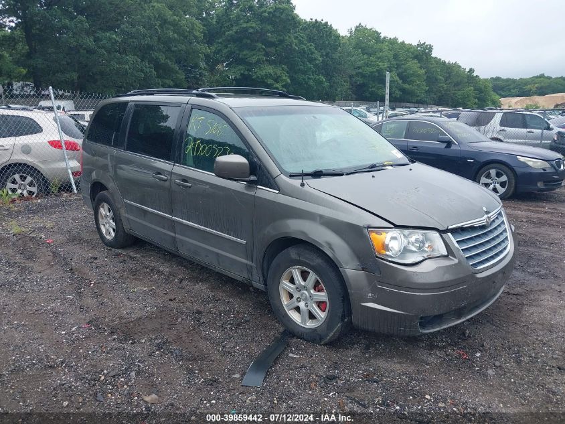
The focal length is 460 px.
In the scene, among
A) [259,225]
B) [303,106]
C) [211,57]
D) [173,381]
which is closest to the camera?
[173,381]

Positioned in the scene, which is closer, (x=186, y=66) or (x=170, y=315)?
(x=170, y=315)

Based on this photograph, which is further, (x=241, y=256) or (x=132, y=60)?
(x=132, y=60)

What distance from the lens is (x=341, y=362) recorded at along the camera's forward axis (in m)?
3.31

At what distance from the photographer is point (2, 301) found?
437 cm

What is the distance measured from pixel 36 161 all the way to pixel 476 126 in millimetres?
11658

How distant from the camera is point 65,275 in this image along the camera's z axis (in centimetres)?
500

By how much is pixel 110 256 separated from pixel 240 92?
253cm

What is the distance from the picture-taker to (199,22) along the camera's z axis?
47007mm

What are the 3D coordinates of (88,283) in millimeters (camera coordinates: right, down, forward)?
(-2028, 740, 4791)

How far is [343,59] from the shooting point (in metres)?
63.9

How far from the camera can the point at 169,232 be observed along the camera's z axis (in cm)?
464

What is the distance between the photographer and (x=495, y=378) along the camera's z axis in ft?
10.2

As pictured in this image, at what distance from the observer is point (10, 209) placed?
7.77 metres

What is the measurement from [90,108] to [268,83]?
2762 centimetres

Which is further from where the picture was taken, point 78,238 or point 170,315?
point 78,238

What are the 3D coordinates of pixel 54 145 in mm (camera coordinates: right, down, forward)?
(-4141, -1216, 8347)

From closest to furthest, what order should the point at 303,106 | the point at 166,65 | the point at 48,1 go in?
the point at 303,106
the point at 48,1
the point at 166,65

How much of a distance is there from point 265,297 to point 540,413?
2408 mm

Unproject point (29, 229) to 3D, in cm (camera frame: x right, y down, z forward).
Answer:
(-373, 26, 676)

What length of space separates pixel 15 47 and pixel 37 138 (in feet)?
102

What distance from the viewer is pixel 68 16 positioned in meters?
32.3

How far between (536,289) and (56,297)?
4697mm
